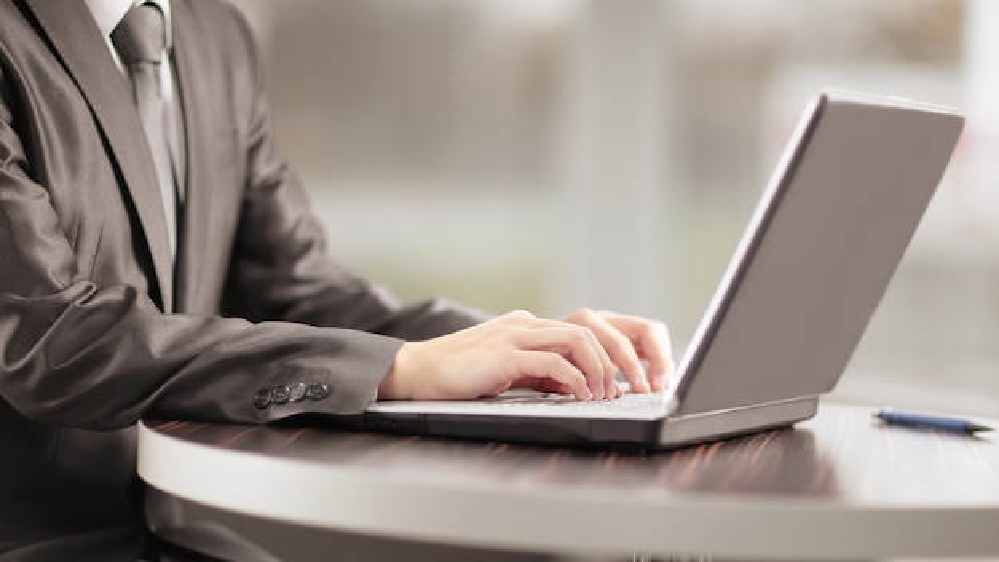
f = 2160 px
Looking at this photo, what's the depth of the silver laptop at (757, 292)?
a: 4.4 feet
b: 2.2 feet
a
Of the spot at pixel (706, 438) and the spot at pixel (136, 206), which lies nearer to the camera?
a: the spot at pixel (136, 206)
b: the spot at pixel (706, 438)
b
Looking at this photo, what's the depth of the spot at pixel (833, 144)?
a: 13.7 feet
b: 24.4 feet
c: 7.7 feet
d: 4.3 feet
d
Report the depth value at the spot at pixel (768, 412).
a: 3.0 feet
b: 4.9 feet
b
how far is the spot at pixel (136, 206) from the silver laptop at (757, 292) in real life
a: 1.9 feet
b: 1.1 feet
a
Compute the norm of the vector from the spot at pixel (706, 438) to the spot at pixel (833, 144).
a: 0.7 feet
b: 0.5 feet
a
